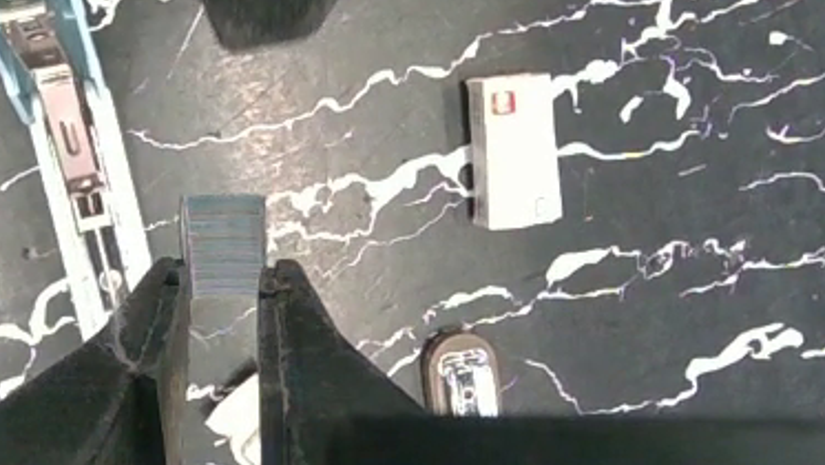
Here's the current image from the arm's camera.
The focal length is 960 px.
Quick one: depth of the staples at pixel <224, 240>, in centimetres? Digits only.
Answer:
14.4
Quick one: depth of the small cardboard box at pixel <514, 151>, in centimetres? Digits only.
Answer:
34.6
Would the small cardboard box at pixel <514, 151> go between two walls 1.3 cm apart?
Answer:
No.
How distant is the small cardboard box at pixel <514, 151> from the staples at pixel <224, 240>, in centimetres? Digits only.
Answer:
22.4
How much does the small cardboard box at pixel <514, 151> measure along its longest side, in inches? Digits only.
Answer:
2.2
